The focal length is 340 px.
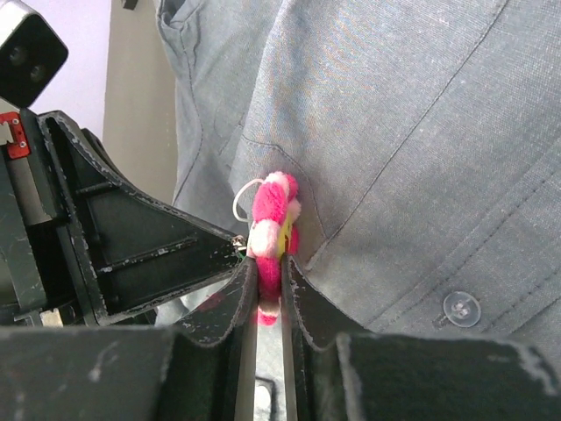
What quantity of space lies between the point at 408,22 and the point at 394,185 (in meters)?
0.06

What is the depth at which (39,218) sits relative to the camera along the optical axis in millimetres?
142

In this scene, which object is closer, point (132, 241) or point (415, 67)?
point (415, 67)

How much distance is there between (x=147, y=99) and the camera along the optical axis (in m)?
0.32

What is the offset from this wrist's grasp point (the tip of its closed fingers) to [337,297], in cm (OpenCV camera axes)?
(2.9, 1.7, 0.4)

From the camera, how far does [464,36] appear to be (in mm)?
107

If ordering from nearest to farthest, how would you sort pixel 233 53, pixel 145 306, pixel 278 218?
1. pixel 278 218
2. pixel 145 306
3. pixel 233 53

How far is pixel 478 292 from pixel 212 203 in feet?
0.52

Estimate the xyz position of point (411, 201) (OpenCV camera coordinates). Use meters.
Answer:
(0.048, -0.004, 0.125)

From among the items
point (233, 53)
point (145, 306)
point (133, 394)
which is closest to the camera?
point (133, 394)

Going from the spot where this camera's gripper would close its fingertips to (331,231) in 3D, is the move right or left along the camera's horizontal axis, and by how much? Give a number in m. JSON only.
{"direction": "right", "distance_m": 0.027}

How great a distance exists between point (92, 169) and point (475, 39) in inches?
6.35

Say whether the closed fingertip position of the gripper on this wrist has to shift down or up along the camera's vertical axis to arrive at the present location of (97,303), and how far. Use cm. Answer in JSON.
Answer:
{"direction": "down", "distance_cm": 1.9}

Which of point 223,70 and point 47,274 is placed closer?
point 47,274

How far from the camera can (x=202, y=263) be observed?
0.569ft

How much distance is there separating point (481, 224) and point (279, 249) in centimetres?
6.9

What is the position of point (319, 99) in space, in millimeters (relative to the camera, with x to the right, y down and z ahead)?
(18, -52, 156)

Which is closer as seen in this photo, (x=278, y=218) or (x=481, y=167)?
(x=481, y=167)

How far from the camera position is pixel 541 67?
9.2 centimetres

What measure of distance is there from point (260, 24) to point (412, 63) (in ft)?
0.32

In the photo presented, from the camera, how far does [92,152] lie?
0.528ft

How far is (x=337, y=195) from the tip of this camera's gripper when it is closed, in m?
0.04

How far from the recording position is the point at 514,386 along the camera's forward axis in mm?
31

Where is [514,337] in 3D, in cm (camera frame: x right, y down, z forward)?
(7.0, 3.7, 10.1)

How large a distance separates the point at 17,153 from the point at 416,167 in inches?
6.35

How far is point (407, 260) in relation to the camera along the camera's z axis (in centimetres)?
12.8

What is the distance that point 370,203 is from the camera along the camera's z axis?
0.454 feet
